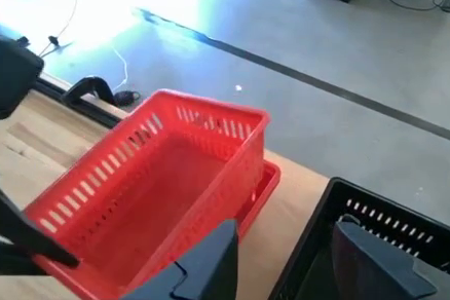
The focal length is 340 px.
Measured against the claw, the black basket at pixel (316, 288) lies right.
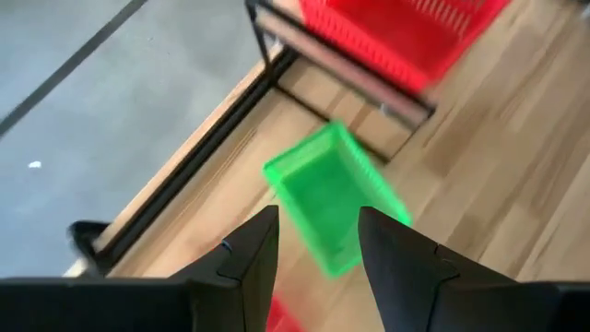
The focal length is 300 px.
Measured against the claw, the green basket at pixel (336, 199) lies right.
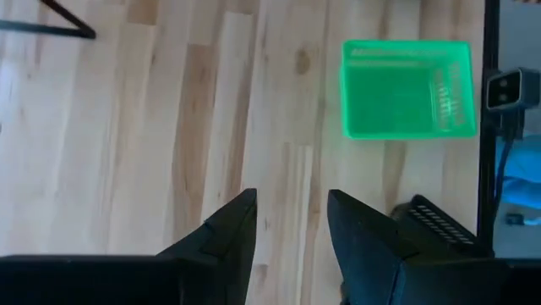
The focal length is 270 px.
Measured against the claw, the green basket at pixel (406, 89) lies right.
